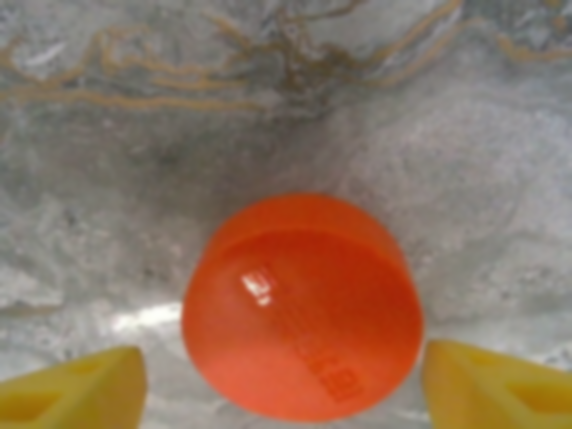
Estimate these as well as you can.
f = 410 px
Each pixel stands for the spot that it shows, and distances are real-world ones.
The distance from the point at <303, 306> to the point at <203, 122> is four centimetres.
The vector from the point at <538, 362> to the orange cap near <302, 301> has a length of seven centimetres.
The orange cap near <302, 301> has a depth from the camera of eight centimetres.
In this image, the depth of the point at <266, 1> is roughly eight centimetres.
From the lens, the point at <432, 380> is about nine centimetres away.
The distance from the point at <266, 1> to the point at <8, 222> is eight centimetres.
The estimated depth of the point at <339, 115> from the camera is eight centimetres.
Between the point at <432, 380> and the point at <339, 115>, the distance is six centimetres.
